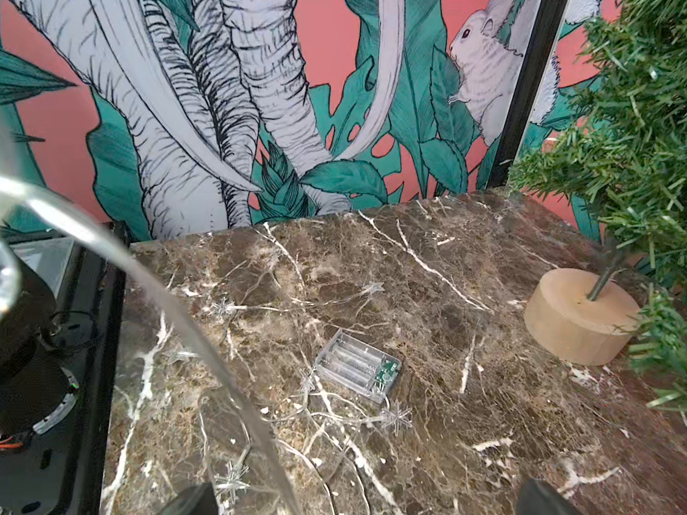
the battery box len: 82 millimetres
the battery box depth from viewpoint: 352 millimetres
